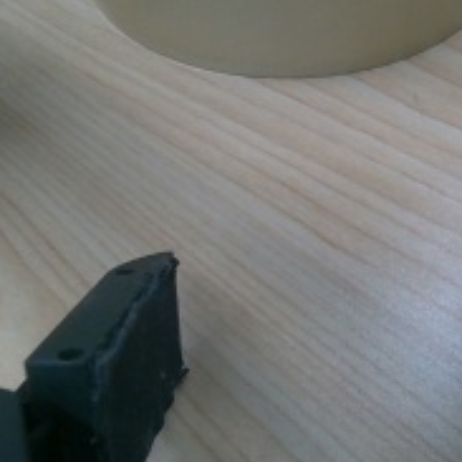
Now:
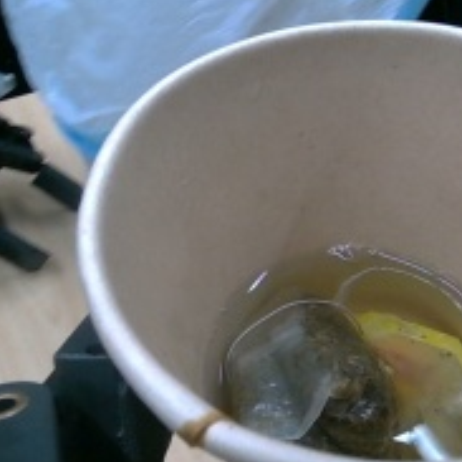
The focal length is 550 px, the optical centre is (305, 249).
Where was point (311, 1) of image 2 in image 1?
out of view
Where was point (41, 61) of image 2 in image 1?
out of view
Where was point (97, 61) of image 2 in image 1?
out of view
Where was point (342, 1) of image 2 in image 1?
out of view
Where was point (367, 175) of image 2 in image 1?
out of view
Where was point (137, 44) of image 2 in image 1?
out of view
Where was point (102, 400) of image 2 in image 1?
on the gripper
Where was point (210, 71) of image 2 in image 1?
out of view
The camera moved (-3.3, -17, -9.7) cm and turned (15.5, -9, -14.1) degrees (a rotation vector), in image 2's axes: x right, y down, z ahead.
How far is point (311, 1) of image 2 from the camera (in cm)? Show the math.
Match in image 1: out of view, so can't triangulate
Depth: about 24.0 cm
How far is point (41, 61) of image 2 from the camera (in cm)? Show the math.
Match in image 1: out of view, so can't triangulate
Depth: about 26.8 cm
